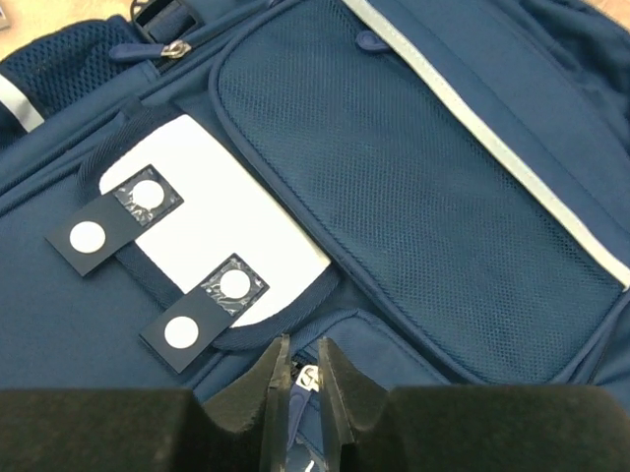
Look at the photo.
Distance, pixel 627,111 to pixel 535,257 (inches)? A rough figure will do. Write numbers in words.
Four inches

Measure pixel 533,436 to pixel 220,87, straight line. (in inches) A rough figure will do. Write numbers in words.
Nine inches

depth from camera for pixel 270,110
(in inches) A rough figure will do. Write numbers in words.
Nine inches

Measure pixel 371,215 to pixel 245,112, straight line. (in inches) A rough figure will do. Write numbers in words.
Three inches

Report the depth value at pixel 371,215. (in inches) A rough figure will do. Write numbers in words.
Eight inches

Range to pixel 535,257 (inches)? A rough figure will do. Write numbers in words.
Nine inches

